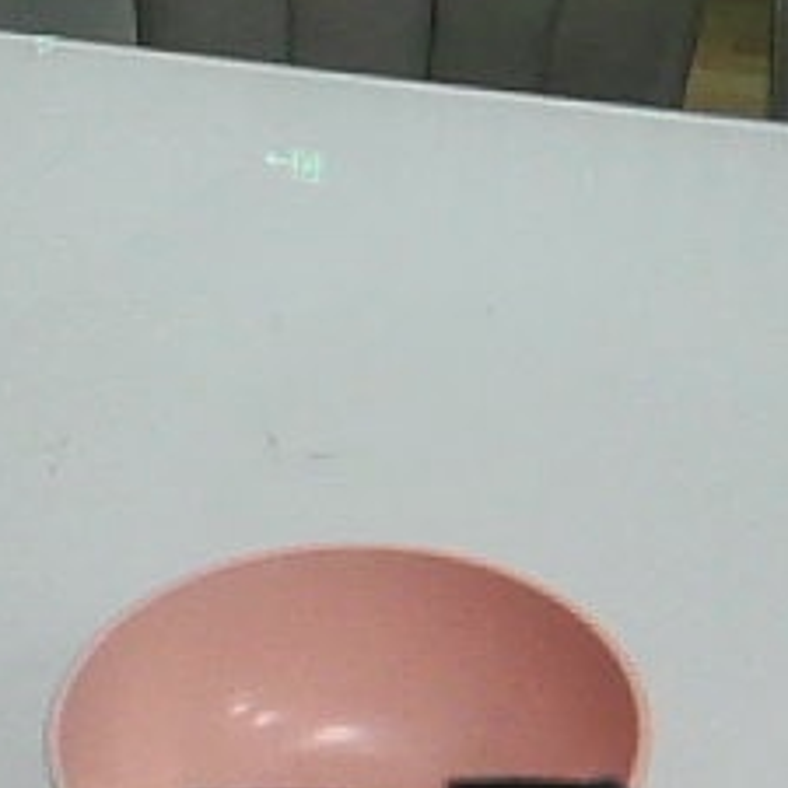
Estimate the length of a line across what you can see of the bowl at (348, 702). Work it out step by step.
Physical size ≈ 13.2 cm
Opposite edges: (62, 692), (643, 759)
Size in the image = √((643 − 62)² + (759 − 692)²) = 585 px
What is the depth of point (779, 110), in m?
1.20
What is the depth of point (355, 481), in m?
0.58
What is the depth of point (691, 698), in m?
0.48
